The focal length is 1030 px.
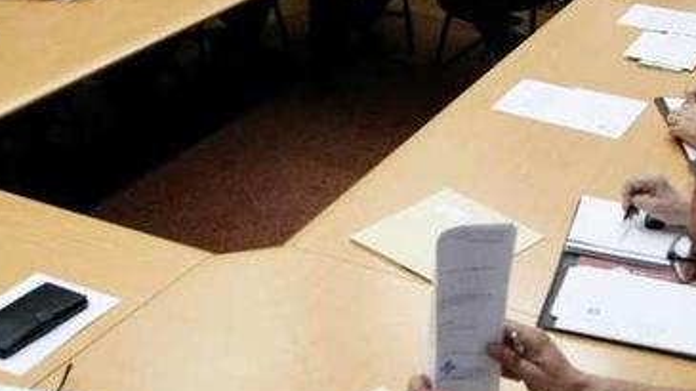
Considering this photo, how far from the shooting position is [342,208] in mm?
1963

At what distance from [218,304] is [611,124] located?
3.72 ft

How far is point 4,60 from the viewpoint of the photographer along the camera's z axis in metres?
2.68

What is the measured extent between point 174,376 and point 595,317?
66 cm

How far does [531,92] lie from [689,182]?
56 centimetres

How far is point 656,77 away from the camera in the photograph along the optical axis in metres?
2.69

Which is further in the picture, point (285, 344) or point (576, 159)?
point (576, 159)

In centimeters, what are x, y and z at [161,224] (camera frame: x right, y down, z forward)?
(-63, 10, 350)

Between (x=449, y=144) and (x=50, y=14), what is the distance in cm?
139

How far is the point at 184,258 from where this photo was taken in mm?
1801

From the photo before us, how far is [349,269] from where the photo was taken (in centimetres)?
176

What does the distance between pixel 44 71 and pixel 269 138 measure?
1.62m

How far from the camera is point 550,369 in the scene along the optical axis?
4.42ft

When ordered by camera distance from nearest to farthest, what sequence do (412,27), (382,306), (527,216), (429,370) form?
1. (429,370)
2. (382,306)
3. (527,216)
4. (412,27)

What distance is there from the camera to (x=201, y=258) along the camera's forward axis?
180 cm

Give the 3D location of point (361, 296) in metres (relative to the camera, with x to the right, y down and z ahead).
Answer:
(0.02, 0.16, 1.68)

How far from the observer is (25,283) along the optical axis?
1.70 meters

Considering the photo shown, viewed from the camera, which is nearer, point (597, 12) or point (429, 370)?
point (429, 370)

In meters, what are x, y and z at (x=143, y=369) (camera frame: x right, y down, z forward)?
(-0.30, 0.25, 1.49)

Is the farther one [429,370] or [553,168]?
[553,168]

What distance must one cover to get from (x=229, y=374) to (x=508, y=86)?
53.5 inches

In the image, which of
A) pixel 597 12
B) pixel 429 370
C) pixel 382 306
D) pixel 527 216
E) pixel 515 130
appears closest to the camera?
pixel 429 370

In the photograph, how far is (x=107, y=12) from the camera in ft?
9.99
